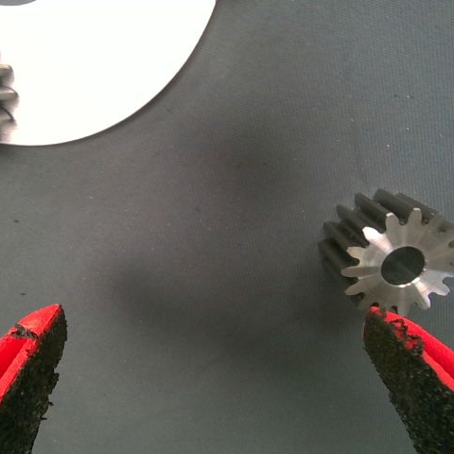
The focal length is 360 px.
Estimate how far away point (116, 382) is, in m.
0.175
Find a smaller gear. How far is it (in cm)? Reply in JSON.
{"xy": [392, 250], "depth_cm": 12.1}
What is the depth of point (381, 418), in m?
0.177
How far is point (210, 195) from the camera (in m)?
0.143
